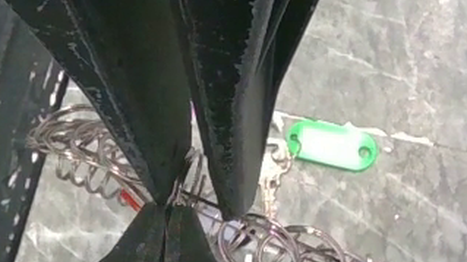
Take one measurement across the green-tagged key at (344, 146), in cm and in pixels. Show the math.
Actual size ≈ 5.0 cm
Edges: (287, 134), (377, 154)
Size in pixels = √((377 - 287)² + (154 - 134)²) = 92 px
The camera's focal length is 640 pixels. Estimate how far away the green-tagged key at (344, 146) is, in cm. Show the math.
Distance from the camera = focal length × actual size / size in pixels = 640 × 5.0 / 92 = 34.8 cm
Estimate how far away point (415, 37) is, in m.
0.356
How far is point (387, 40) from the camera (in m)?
0.359
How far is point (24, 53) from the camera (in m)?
0.400
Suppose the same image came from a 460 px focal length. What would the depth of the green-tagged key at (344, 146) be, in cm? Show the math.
Distance from the camera = focal length × actual size / size in pixels = 460 × 5.0 / 92 = 25.0 cm
